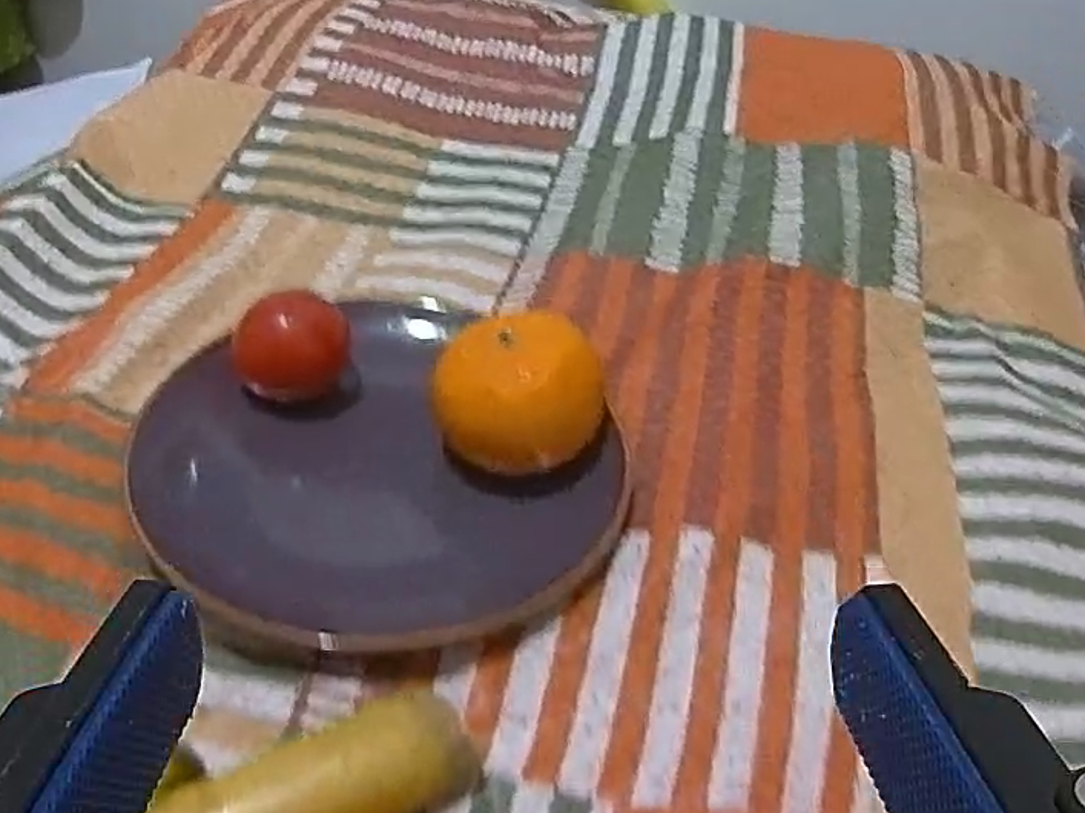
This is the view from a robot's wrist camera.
Q1. If the left and right halves of the photo were swapped, would the tomato at <295, 341> end up in the left half?
A1. no

Q2. Which side, left or right, should the arm veer to avoid clipping the tomato at <295, 341>?
A2. right

